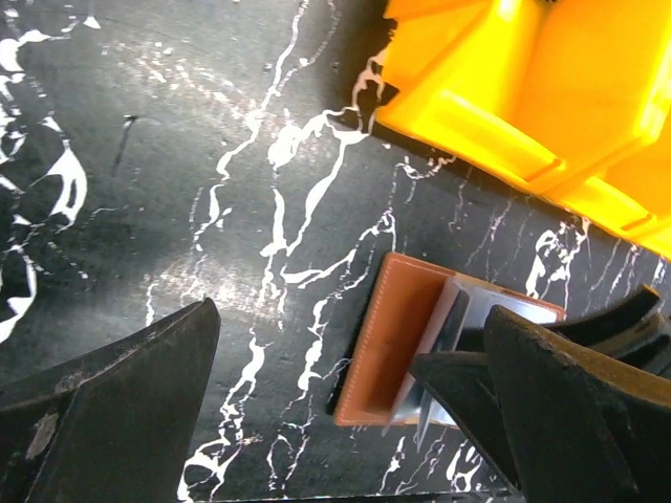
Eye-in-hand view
* **distance from camera to the spot at pixel (348, 254) (cm):** 24.2
* **distance from camera to the spot at pixel (47, 237) (cm):** 17.3
* **distance from camera to the spot at pixel (543, 141) (cm):** 25.2
* **distance from camera to the spot at pixel (222, 460) (cm):** 23.5
* **distance from camera to the spot at pixel (107, 329) (cm):** 19.1
* **distance from camera to the spot at pixel (275, 110) (cm):** 20.3
* **direct distance the spot at pixel (348, 254)–the spot at pixel (47, 237) (cm):** 13.4
